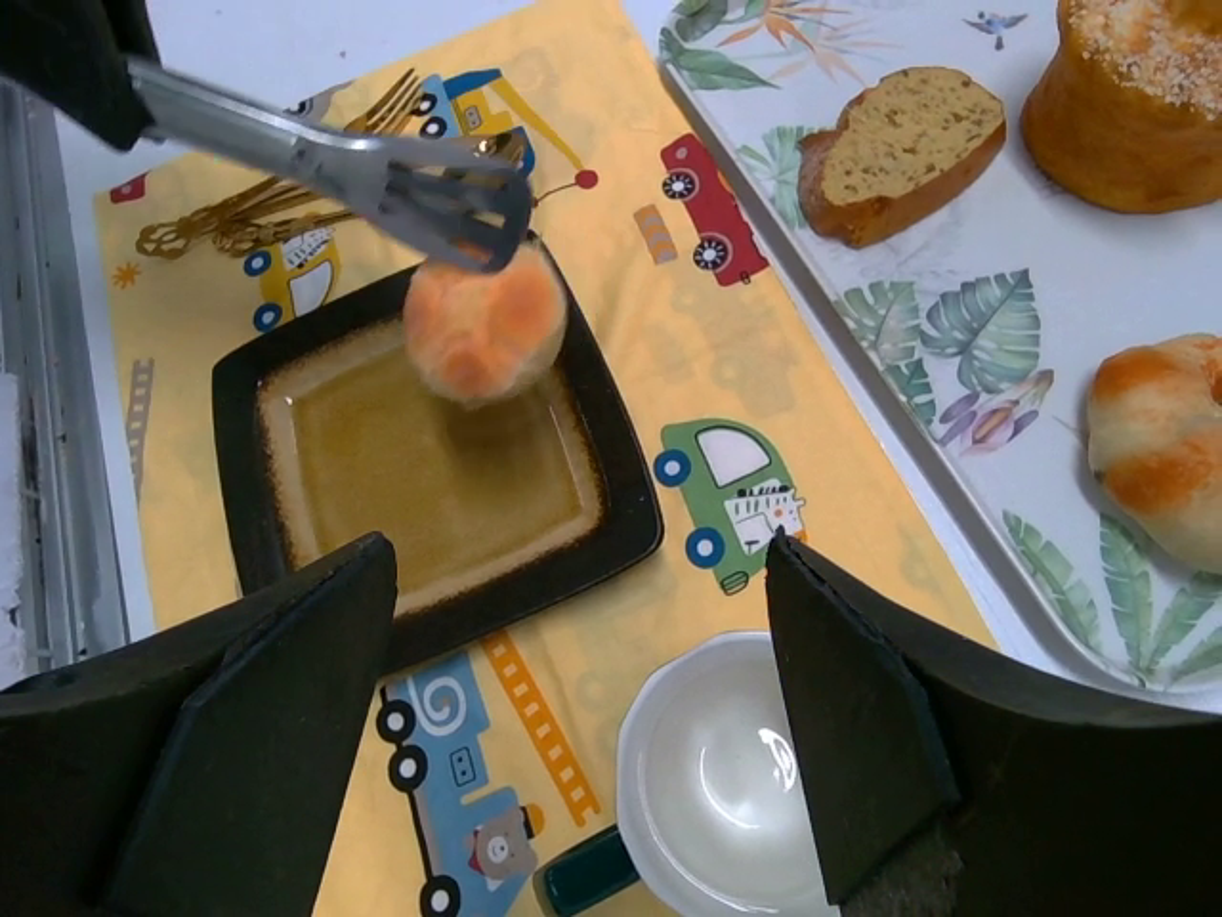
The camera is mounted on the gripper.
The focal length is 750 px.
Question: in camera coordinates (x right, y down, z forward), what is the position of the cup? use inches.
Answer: [1.2, 4.0, 8.9]

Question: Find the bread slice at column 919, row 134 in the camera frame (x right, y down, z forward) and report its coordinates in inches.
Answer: [6.1, -6.7, 14.8]

